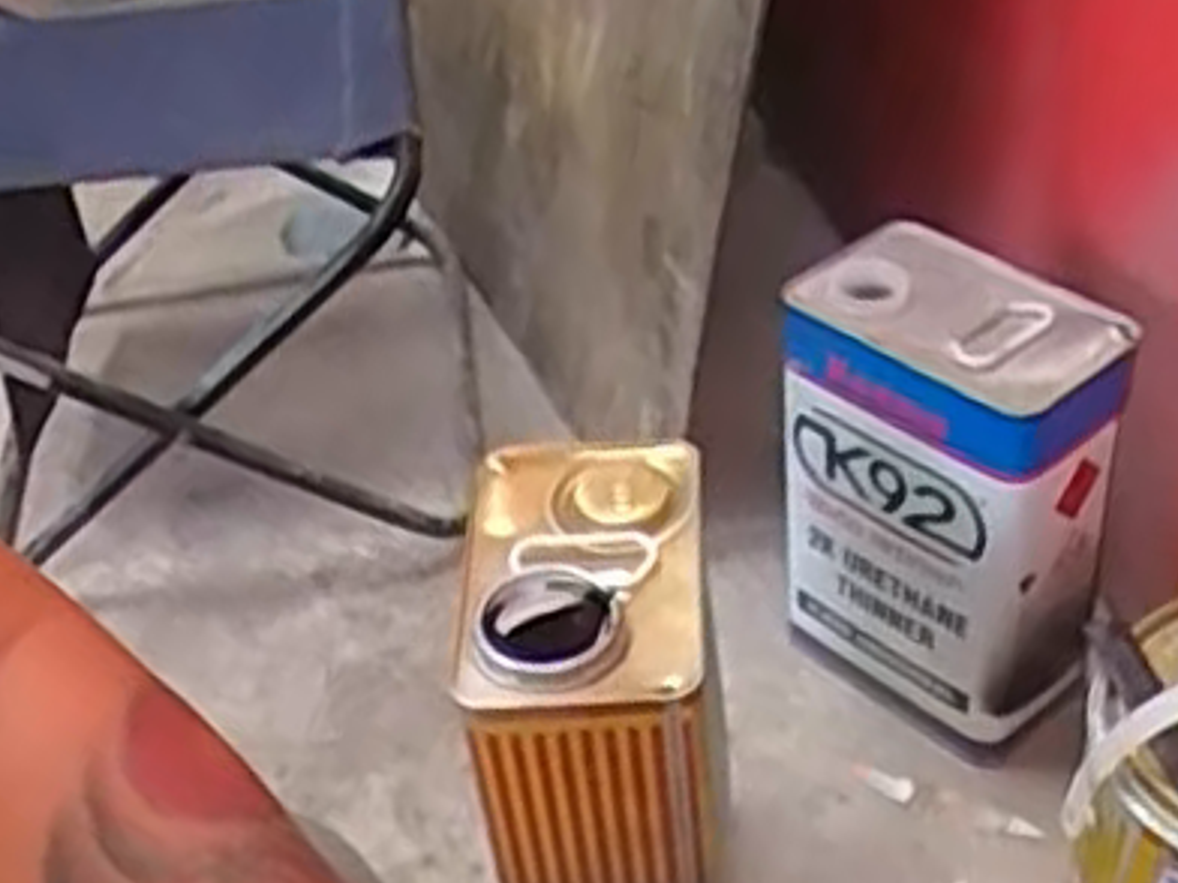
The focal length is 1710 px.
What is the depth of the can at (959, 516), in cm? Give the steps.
Endpoints: (966, 242), (969, 746)
Actual span ≈ 28.5 cm
Span in the image = √((969 − 966)² + (746 − 242)²) = 504 px
Depth = focal length × actual span ÷ span in the image = 1710 × 28.5 ÷ 504 = 96.7 cm
